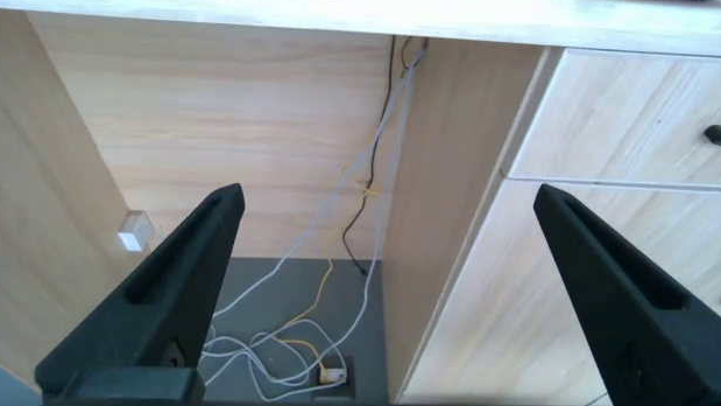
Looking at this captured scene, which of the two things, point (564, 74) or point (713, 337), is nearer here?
point (713, 337)

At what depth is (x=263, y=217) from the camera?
1148mm

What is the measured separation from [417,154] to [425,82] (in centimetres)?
13.4

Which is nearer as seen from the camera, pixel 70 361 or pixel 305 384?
pixel 70 361

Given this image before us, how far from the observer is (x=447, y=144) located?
1.835 feet

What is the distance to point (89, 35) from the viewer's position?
2.585 ft

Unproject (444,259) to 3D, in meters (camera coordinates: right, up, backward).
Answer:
(0.116, -0.080, -0.542)

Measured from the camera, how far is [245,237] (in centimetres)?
121.6

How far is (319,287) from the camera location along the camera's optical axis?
1.205m

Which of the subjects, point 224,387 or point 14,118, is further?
point 224,387

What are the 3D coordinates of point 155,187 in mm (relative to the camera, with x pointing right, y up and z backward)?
(-547, 40, -1068)

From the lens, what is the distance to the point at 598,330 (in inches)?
3.87

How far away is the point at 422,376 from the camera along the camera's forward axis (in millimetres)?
722

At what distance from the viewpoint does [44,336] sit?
0.831 metres

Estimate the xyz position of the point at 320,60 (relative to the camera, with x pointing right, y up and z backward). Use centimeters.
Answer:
(-8.0, 28.9, -81.8)

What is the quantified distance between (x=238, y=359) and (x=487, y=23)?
41.45 inches

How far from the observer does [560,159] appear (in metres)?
0.335

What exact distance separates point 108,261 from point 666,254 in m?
1.149

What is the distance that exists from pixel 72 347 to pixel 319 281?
3.833 feet

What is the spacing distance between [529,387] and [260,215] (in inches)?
31.19

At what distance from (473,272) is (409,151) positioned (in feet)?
1.411

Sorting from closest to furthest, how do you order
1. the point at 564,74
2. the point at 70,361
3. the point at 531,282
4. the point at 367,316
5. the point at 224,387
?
the point at 70,361, the point at 564,74, the point at 531,282, the point at 224,387, the point at 367,316

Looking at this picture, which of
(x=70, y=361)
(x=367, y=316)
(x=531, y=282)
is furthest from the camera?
(x=367, y=316)
